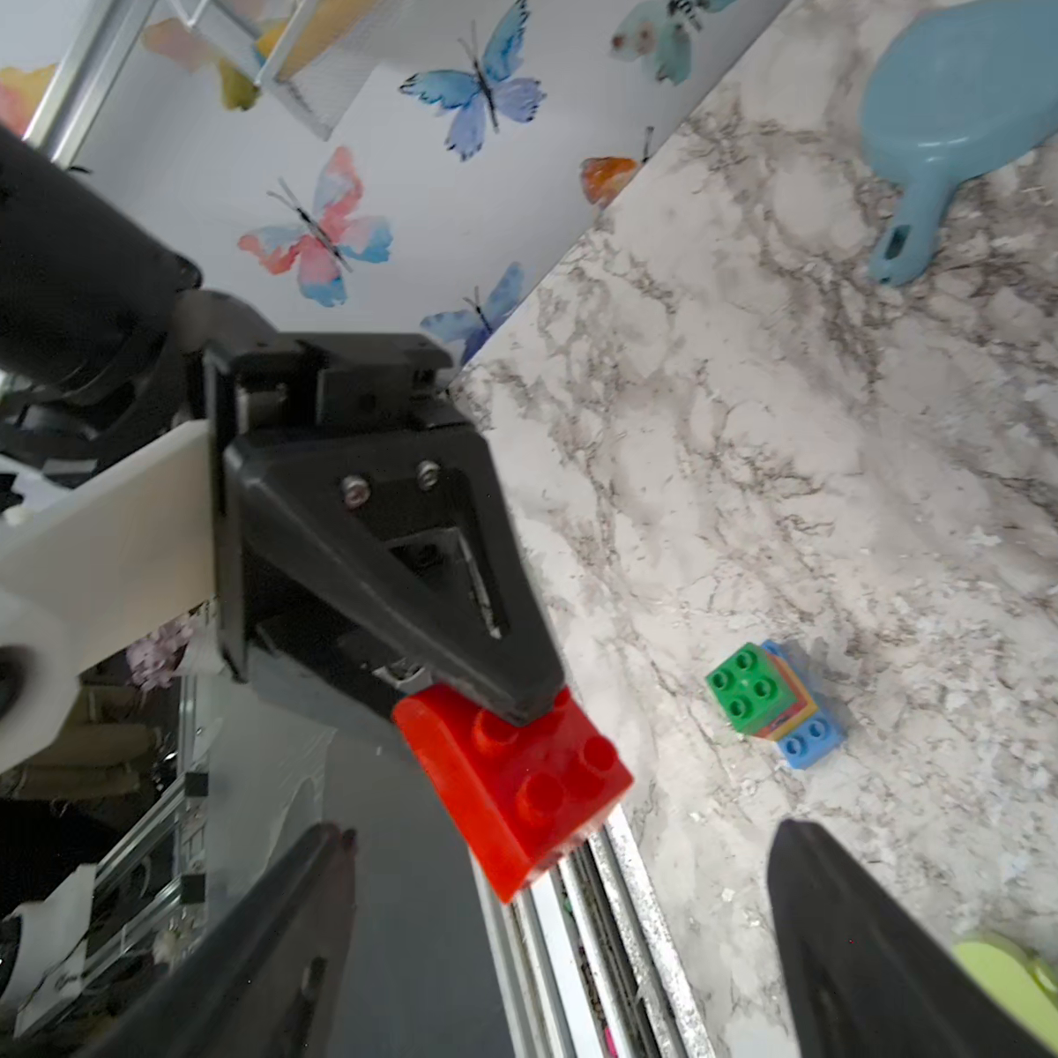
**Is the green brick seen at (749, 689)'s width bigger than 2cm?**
Yep

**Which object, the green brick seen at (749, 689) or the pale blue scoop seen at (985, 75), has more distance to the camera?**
the pale blue scoop

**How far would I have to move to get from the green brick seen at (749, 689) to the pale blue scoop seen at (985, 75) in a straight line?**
Best guess: 40.5cm.

